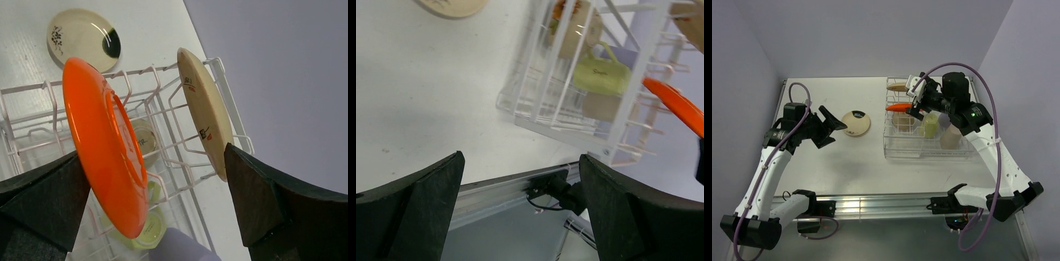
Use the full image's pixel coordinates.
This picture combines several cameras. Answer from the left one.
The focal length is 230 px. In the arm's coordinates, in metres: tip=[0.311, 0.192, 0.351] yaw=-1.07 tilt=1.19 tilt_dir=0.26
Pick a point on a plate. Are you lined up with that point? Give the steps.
Plate: pixel (103, 152)
Where the gripper would land if lowered vertically: (136, 155)
Error right in the image ≈ -0.036 m
Error up in the image ≈ -0.003 m
Image right, in the arm's axes = (cos(yaw), sin(yaw)) = (cos(-1.07), sin(-1.07)) = (0.480, -0.877)
Image up, in the arm's axes = (-sin(yaw), cos(yaw)) = (0.877, 0.480)
Move = error right · image right + error up · image up = -0.036 · (0.480, -0.877) + (-0.003) · (0.877, 0.480) = (-0.020, 0.030) m
Target = tip + move = (0.311, 0.192) + (-0.020, 0.030) = (0.291, 0.222) m
Length of the move = √((-0.020)² + 0.030²) = 0.036 m
Lined up (within 0.02 m)? 0.036 ≥ 0.02, so no
